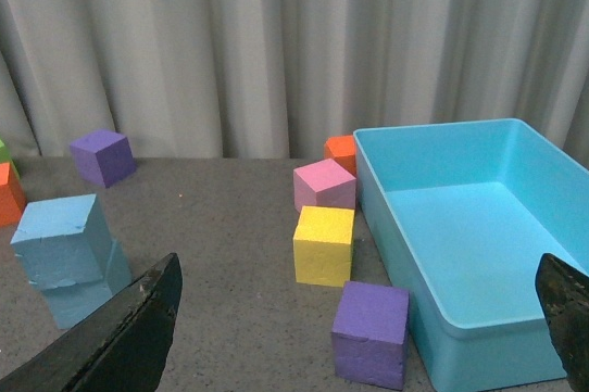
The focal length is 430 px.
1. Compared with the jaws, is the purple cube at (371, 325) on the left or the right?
right
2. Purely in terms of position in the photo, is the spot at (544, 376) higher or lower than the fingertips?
lower
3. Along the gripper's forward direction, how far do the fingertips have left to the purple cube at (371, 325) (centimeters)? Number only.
16.3
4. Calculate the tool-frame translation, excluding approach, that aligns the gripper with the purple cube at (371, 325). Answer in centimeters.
right by 3.7 and down by 21.5
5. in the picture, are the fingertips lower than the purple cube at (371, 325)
no
